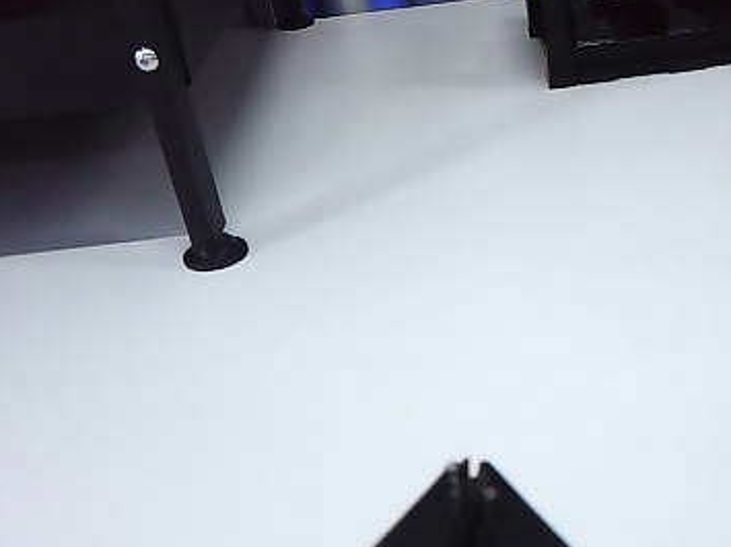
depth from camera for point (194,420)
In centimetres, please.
Approx. 33.3 centimetres.
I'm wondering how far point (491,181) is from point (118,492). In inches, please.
Approx. 9.2 inches.
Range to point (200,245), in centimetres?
Approx. 42.0 centimetres.
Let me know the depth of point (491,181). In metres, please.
Approx. 0.456 metres.
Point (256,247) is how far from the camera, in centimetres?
Approx. 43.7 centimetres.
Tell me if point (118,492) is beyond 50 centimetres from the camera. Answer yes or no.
No.
